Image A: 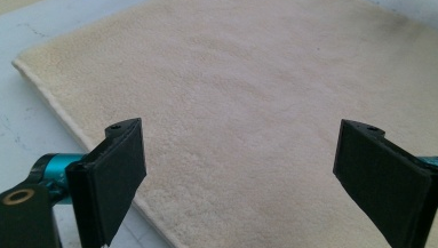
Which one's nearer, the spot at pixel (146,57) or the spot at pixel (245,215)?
The spot at pixel (245,215).
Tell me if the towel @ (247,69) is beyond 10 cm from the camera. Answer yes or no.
Yes.
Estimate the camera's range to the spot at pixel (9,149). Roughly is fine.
18 cm.
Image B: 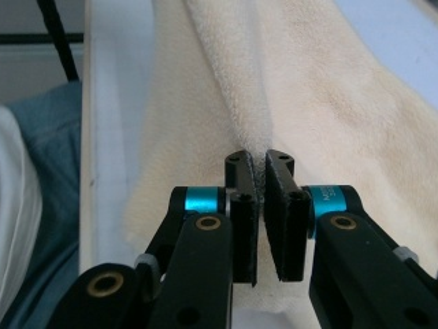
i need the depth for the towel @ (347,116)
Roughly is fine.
24 cm.
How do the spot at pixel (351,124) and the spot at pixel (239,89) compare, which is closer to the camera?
The spot at pixel (239,89).
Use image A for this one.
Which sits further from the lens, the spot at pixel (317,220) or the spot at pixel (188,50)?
The spot at pixel (188,50).
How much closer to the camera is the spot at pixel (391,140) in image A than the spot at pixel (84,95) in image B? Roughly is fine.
8 cm.
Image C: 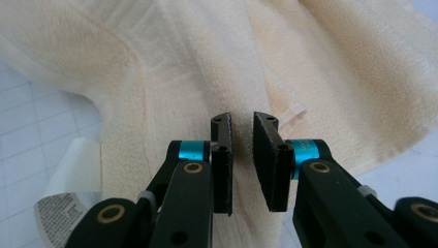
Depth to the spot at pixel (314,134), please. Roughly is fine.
16 cm.
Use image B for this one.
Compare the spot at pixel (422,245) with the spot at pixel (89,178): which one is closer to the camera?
The spot at pixel (422,245).
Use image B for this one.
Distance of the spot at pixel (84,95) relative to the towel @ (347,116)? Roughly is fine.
24 cm.
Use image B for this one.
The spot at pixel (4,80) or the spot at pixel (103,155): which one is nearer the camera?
The spot at pixel (103,155).
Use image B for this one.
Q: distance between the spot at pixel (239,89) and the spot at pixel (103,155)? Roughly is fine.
16 cm.
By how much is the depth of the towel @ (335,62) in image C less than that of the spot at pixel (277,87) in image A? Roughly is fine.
4 cm.
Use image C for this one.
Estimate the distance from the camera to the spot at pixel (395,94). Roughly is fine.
15 cm.
